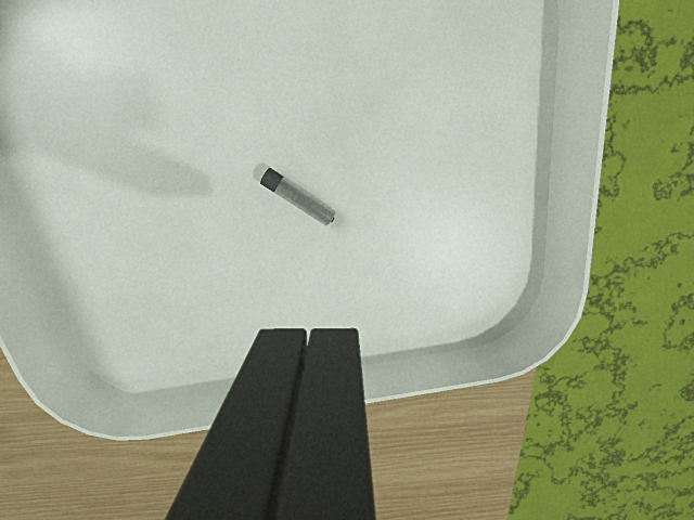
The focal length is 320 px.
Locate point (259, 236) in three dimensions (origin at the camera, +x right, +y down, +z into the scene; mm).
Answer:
(-52, -14, 191)

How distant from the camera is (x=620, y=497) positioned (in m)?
1.526

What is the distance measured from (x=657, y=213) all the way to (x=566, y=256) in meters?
1.320

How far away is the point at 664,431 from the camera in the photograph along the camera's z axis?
1.416 meters

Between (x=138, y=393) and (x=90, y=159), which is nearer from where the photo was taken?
(x=90, y=159)

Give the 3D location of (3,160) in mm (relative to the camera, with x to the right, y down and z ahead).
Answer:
(-181, -52, 169)

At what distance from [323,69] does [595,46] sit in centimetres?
13.0

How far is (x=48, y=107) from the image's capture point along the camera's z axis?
0.163m

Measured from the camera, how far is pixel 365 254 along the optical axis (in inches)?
7.84

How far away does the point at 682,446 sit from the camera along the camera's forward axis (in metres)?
1.453

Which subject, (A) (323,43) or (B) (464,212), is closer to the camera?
(A) (323,43)

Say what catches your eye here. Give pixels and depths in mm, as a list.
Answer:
- tray (345, 115): 175 mm
- battery (297, 196): 175 mm

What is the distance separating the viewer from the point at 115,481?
241 mm

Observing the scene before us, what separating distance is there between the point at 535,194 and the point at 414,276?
8.9 cm

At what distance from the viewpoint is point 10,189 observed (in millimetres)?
173

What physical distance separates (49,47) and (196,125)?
0.242 feet

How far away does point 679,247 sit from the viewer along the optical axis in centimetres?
114.6

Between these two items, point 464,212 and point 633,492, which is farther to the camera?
point 633,492
